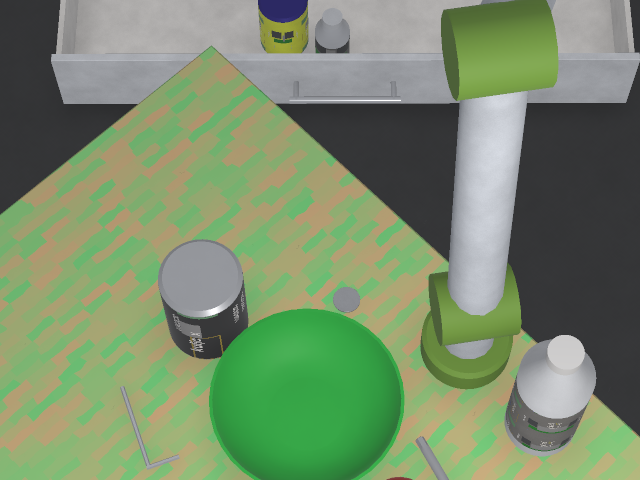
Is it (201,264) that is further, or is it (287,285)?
(287,285)

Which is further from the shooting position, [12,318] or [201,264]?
[12,318]

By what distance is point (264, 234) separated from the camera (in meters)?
1.51

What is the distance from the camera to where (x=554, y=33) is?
106.1cm

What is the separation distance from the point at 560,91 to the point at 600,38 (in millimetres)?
139

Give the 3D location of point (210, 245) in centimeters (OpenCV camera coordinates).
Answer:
(-9.6, 0.5, 138.6)

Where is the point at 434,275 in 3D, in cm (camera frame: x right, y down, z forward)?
(9.8, 3.0, 135.8)

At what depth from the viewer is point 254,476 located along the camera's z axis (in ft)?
4.48

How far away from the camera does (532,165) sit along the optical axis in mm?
2364

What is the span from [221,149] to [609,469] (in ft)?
1.58

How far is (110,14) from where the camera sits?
2.46 meters

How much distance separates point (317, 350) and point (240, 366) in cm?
7.3

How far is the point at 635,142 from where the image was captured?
2380 mm

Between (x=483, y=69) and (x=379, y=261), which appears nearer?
(x=483, y=69)

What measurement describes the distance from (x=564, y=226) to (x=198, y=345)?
1.02 metres

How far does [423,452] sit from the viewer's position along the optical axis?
1408mm

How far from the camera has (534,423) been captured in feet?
4.42
